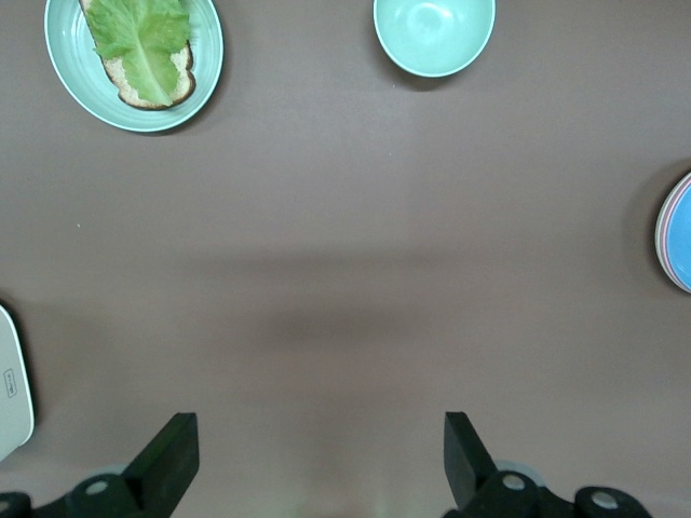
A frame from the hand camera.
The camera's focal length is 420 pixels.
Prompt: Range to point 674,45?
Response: Approximately 51.8 cm

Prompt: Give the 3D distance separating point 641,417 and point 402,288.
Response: Approximately 43.1 cm

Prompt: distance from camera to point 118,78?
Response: Approximately 49.0 cm

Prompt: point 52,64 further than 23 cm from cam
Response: Yes

